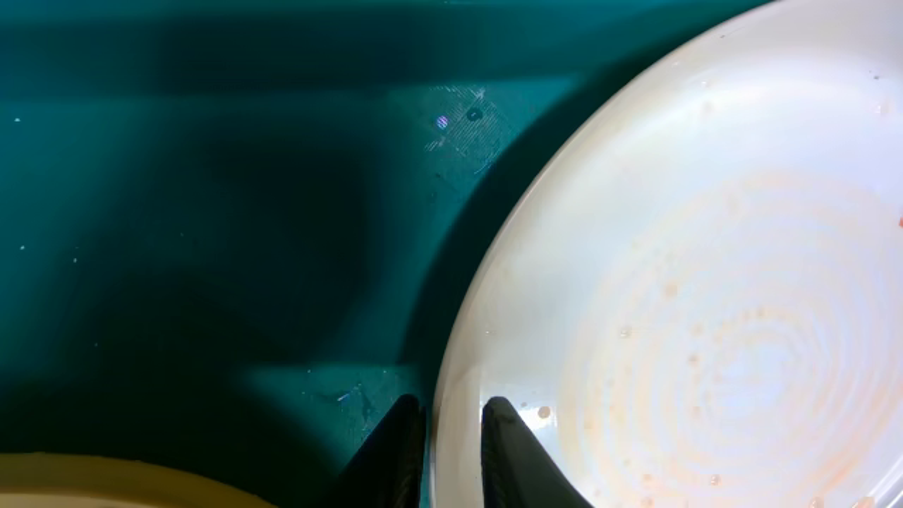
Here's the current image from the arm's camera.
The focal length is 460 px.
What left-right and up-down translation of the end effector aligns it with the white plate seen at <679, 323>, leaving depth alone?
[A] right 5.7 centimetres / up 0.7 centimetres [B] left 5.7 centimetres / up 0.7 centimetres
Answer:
A
